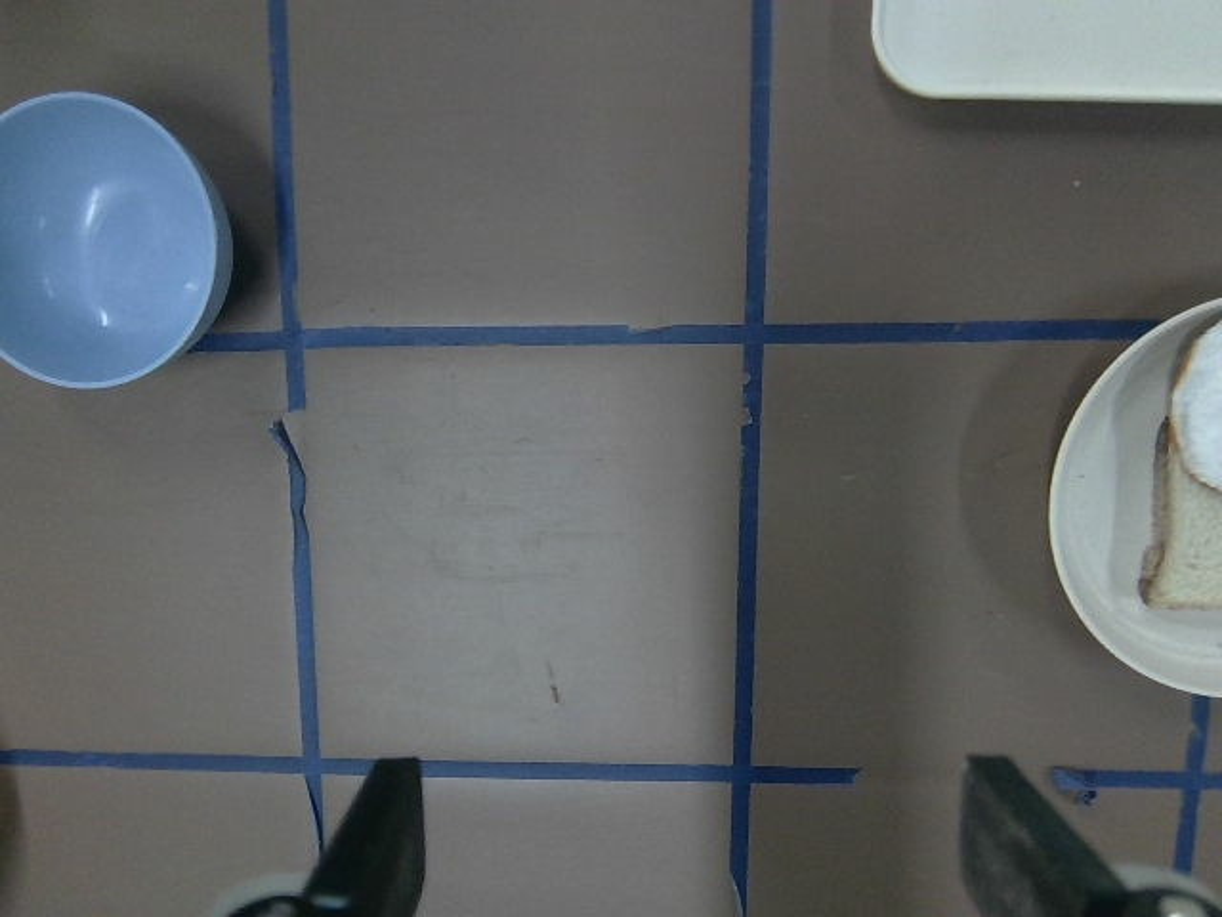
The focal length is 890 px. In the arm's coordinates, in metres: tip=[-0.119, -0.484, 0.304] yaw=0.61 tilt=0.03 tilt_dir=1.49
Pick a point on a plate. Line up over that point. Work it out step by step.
Plate: pixel (1100, 497)
Where the gripper would land: (633, 514)
Gap right in the image ≈ 0.245 m
Gap up in the image ≈ 0.007 m
Image right, in the arm's axes = (cos(yaw), sin(yaw)) = (cos(0.61), sin(0.61)) = (0.820, 0.573)
Image up, in the arm's axes = (-sin(yaw), cos(yaw)) = (-0.573, 0.820)
Move = gap right * image right + gap up * image up = 0.245 * (0.820, 0.573) + 0.007 * (-0.573, 0.820) = (0.197, 0.146) m
Goal = tip + move = (-0.119, -0.484) + (0.197, 0.146) = (0.078, -0.338) m
Length of the move = sqrt(0.197^2 + 0.146^2) = 0.245 m
Lined up already (within 0.02 m)? 0.245 >= 0.02, so no
